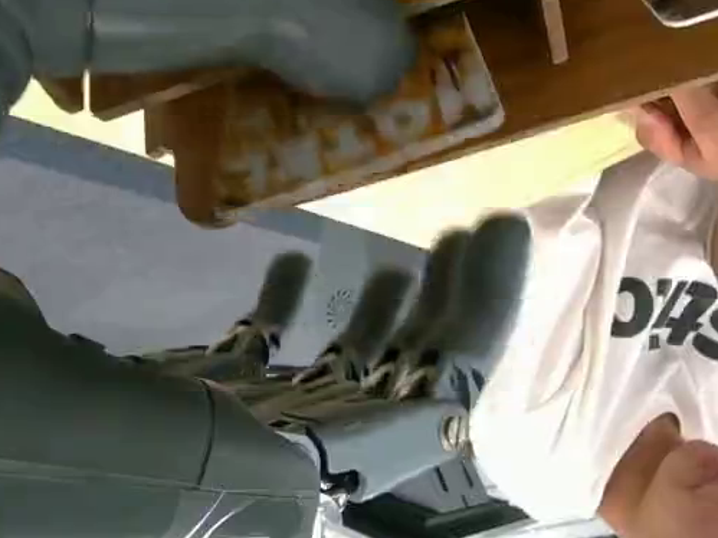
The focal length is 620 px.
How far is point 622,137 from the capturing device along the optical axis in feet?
1.454

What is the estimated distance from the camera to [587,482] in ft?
1.953

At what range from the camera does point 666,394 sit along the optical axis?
2.083 feet

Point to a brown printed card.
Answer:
(373, 124)

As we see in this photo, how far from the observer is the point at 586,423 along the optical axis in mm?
576

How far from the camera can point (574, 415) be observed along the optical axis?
1.869 ft

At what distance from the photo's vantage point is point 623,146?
455mm

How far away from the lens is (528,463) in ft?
1.893

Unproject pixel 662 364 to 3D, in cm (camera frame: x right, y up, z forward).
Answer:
(32.1, -10.1, 63.5)

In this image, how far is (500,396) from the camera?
0.551m
